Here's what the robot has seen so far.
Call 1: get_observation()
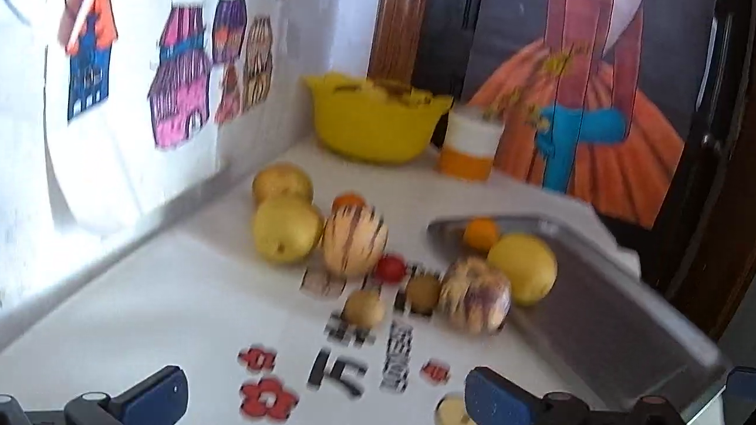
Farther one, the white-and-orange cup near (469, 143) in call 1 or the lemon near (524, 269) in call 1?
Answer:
The white-and-orange cup
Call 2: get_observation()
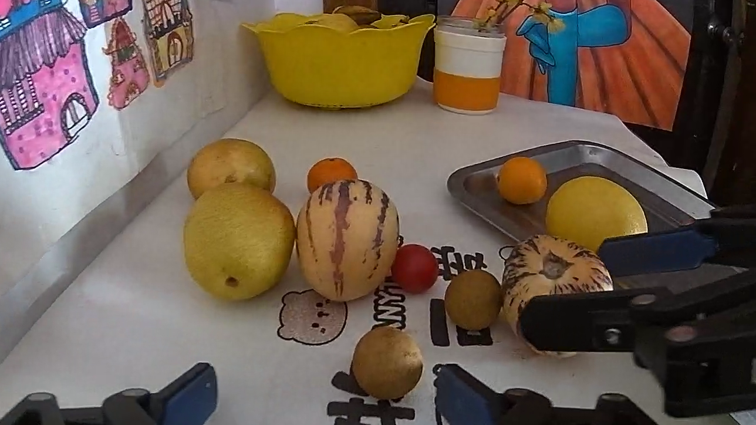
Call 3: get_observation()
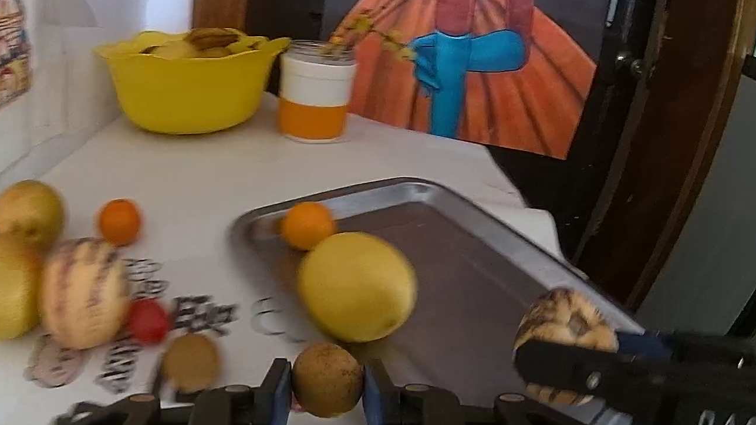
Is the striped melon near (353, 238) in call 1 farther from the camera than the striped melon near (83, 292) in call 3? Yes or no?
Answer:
Yes
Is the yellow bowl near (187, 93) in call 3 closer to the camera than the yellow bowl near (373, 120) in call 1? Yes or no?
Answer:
Yes
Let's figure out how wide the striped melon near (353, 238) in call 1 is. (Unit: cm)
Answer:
4.8 centimetres
